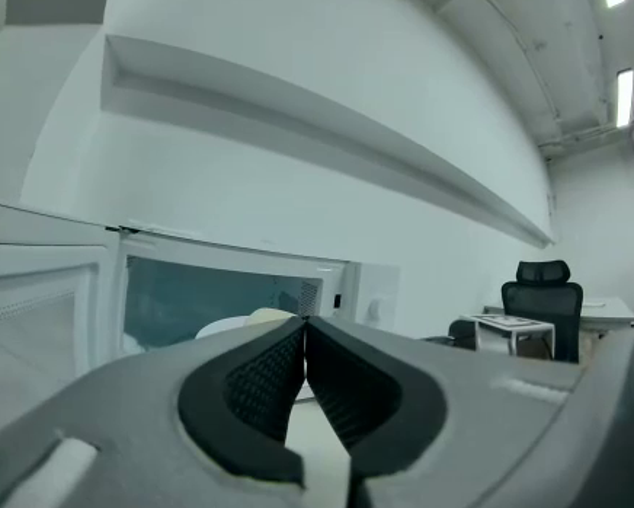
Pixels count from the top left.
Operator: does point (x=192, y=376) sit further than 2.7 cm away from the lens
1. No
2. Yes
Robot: 2. Yes
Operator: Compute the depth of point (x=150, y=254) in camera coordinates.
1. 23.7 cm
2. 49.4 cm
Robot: 1. 23.7 cm
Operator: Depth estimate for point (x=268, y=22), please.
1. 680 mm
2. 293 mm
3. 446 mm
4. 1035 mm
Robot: 3. 446 mm
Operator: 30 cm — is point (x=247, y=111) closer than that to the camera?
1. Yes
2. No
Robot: 2. No
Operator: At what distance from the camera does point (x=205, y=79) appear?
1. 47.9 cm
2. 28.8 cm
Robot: 1. 47.9 cm
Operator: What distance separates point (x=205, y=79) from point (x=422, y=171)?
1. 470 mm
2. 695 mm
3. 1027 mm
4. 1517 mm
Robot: 3. 1027 mm
